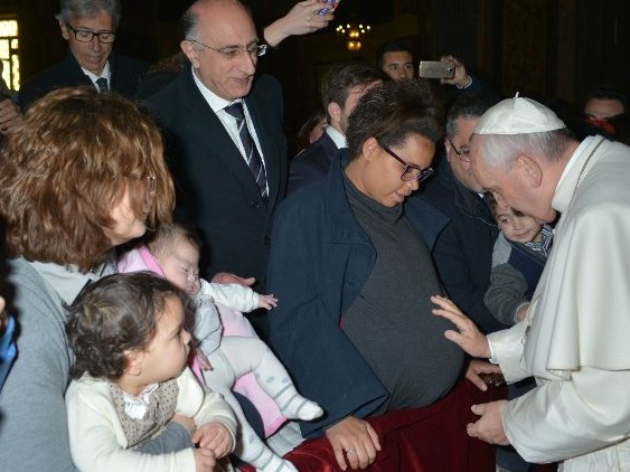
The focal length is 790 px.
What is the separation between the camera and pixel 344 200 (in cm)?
298

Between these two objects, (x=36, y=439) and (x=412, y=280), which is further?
(x=412, y=280)

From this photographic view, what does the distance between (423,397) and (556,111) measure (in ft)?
6.27

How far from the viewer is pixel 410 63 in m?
6.31

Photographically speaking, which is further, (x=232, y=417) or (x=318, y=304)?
(x=318, y=304)

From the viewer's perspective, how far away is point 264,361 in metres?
2.80

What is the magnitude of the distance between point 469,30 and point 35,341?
11256 mm

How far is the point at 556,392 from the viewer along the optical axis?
7.78 feet

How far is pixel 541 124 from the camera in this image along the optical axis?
2673mm

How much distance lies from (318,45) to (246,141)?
1568 centimetres

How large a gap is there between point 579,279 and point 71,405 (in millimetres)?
1439

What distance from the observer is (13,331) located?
179 centimetres

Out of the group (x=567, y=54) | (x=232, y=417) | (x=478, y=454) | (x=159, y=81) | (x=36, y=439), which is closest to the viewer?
(x=36, y=439)

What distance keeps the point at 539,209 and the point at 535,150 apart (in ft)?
0.74

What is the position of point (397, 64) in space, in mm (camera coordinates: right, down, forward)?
(660, -1368, 6261)

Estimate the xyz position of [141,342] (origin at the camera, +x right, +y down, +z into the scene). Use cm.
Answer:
(-44, 27, 203)

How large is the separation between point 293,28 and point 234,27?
457 millimetres

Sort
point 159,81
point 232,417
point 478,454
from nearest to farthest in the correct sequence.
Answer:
point 232,417
point 478,454
point 159,81

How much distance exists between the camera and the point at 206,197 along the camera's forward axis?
3.59m

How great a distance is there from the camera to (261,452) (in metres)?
2.51

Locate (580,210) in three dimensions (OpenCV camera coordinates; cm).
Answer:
(79, -7, 232)

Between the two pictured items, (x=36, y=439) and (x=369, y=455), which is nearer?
(x=36, y=439)

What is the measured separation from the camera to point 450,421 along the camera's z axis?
3.25m
